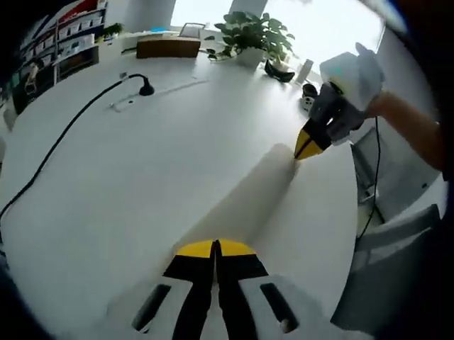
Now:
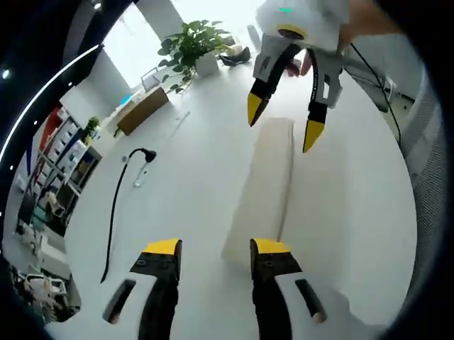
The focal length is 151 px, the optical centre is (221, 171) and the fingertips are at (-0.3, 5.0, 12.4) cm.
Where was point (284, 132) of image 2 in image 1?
[288, 160]
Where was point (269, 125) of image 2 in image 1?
[280, 148]
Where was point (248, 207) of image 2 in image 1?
[228, 212]
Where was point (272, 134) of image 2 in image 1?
[280, 156]
